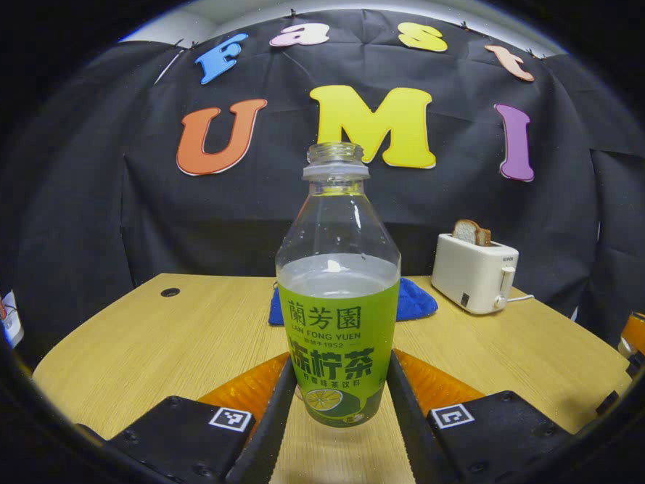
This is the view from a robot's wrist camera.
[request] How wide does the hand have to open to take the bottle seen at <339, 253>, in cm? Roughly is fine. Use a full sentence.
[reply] To fit around the bottle seen at <339, 253>, the fingers should spread 5 centimetres.
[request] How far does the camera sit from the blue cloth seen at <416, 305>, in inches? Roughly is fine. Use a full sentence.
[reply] Measured from the camera, the blue cloth seen at <416, 305> is 16 inches away.
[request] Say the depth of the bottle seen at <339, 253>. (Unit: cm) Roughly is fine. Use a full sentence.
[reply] Looking through the camera, the bottle seen at <339, 253> is about 9 centimetres away.
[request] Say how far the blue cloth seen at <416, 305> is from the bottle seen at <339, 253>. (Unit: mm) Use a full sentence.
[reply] The distance of the blue cloth seen at <416, 305> from the bottle seen at <339, 253> is about 372 millimetres.
